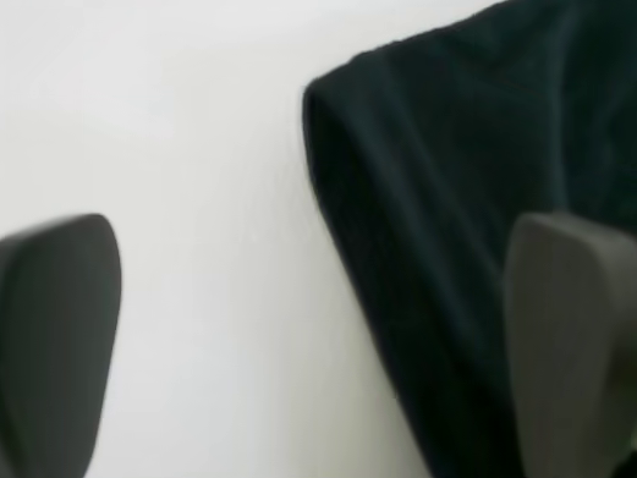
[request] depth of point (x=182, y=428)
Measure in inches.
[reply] approx. 5.8 inches
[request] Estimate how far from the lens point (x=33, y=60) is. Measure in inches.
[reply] approx. 5.7 inches
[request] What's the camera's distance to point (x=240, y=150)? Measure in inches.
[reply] approx. 5.9 inches
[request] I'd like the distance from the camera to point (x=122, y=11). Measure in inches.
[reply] approx. 5.8 inches
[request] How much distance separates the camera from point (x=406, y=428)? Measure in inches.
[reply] approx. 6.0 inches
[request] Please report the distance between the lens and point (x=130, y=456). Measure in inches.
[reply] approx. 5.7 inches
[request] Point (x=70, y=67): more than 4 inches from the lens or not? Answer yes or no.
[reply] yes
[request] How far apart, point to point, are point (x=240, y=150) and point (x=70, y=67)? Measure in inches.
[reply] approx. 1.6 inches
